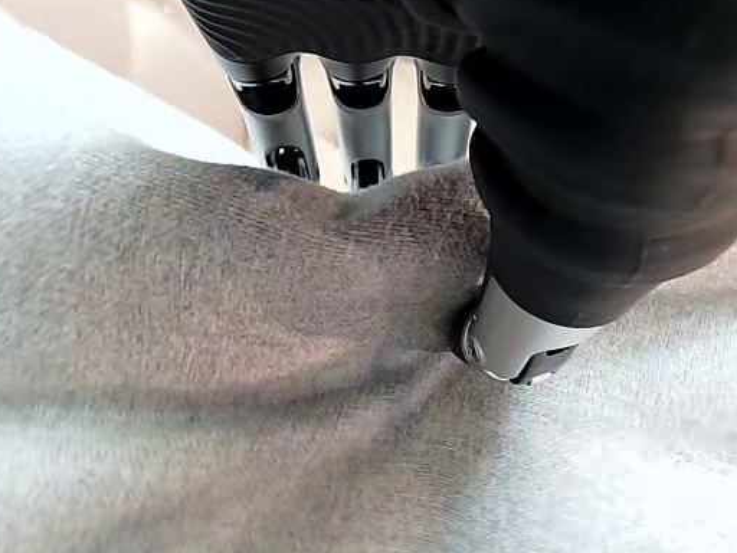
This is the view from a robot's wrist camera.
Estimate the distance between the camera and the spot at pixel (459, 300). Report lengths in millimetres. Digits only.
94
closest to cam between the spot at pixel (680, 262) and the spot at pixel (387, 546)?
spot at pixel (680, 262)
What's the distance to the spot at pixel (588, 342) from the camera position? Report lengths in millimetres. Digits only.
110
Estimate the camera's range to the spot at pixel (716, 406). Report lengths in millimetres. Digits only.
108
